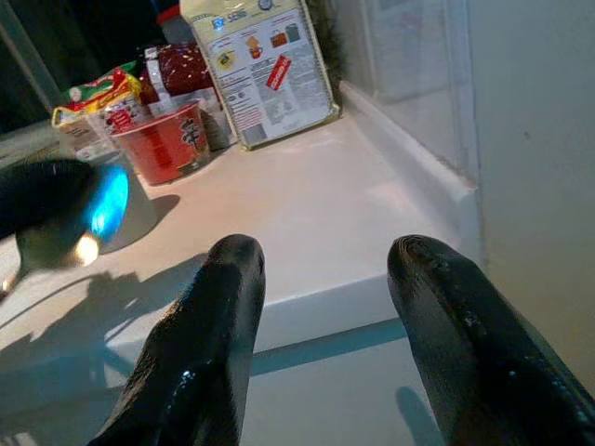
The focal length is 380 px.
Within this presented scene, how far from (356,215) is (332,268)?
2.45 inches

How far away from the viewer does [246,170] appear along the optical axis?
45.8 cm

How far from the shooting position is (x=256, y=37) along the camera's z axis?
0.46 metres

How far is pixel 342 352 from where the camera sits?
0.839ft

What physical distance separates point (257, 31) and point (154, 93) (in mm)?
208

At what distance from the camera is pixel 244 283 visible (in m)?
0.08

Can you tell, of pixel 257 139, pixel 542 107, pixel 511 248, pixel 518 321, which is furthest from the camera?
pixel 257 139

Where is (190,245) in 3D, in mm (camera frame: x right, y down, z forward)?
(-93, 23, 323)

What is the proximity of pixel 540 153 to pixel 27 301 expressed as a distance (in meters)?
0.40

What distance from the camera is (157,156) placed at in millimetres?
501

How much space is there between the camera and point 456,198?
0.20 metres

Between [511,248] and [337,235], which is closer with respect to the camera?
[511,248]

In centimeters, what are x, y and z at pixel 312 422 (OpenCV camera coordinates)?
(1.1, 15.7, 29.0)

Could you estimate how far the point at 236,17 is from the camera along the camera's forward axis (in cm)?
45.1

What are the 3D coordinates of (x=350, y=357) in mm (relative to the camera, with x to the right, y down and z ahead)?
(35, 95, 258)

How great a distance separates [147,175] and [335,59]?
31.5 centimetres

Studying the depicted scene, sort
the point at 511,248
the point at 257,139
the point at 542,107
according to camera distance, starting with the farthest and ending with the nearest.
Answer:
the point at 257,139
the point at 511,248
the point at 542,107

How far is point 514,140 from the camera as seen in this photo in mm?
184

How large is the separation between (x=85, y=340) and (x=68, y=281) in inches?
4.53

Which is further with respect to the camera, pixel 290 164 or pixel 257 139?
pixel 257 139

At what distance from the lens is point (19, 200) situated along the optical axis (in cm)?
18.1

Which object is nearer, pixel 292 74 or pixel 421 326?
pixel 421 326

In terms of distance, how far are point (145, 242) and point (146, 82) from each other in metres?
0.33
